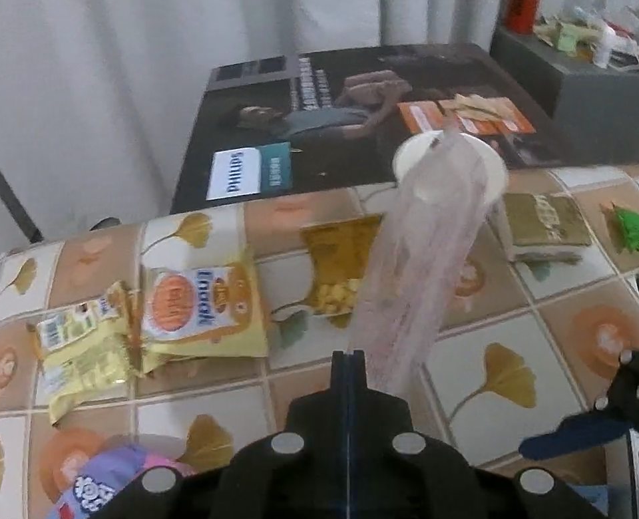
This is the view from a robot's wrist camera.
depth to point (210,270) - 30.0 cm.
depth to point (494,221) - 32.7 cm.
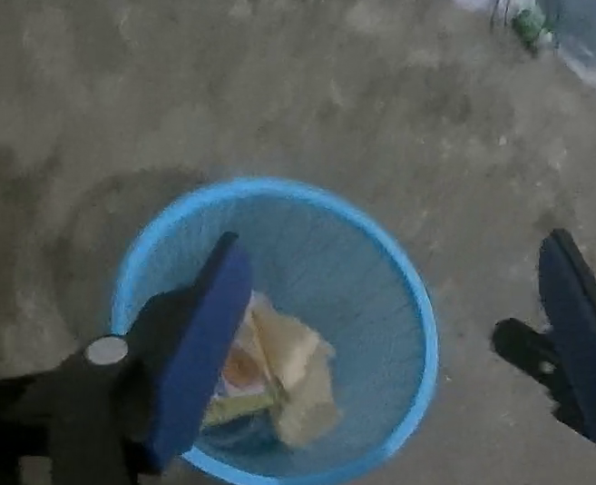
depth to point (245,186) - 46.2 cm.
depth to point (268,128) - 76.8 cm.
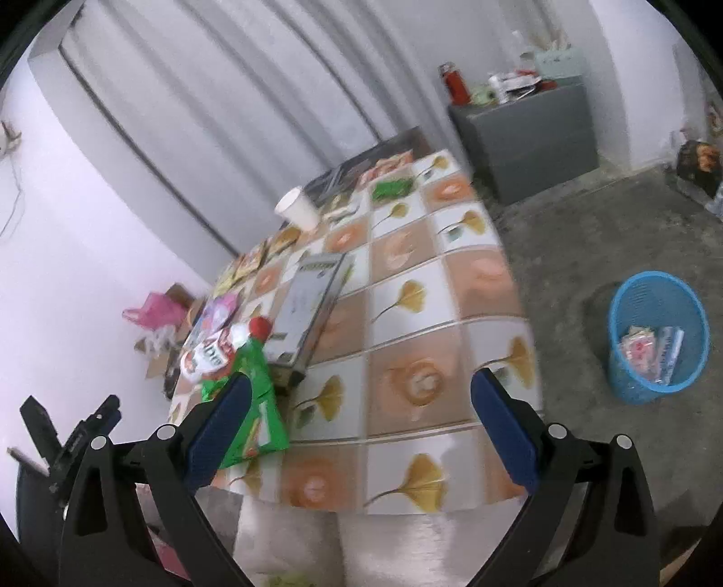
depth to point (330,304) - 37.4 cm.
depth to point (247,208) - 128.3 cm.
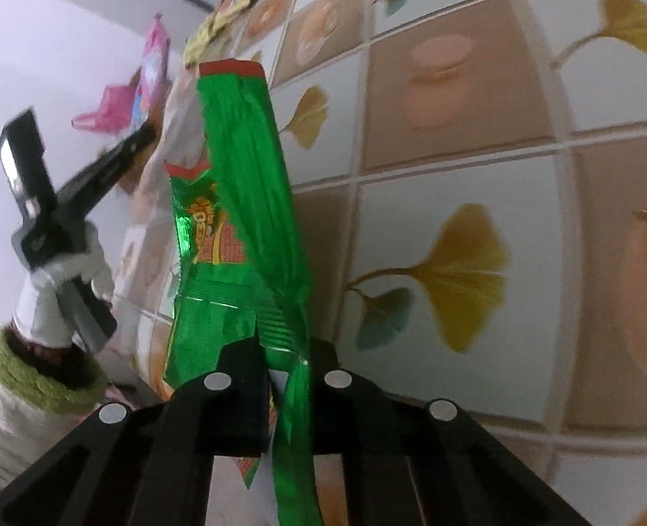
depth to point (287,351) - 9.2 cm.
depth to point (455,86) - 13.3 cm.
